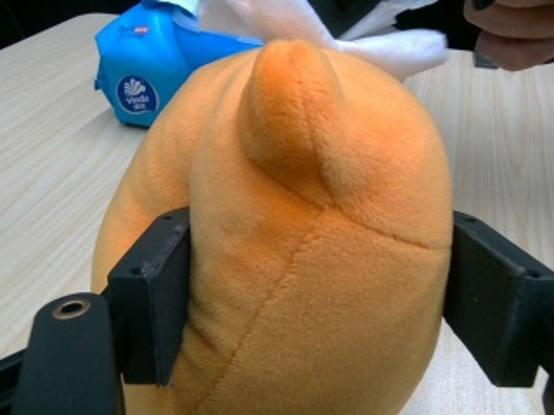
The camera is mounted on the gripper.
the orange plush toy at <295, 241> depth value = 65 mm
the white paper tissue at <321, 30> depth (from camera) = 118 mm
the blue tissue pack at <151, 66> to the point at <371, 229> straight line = 235 mm
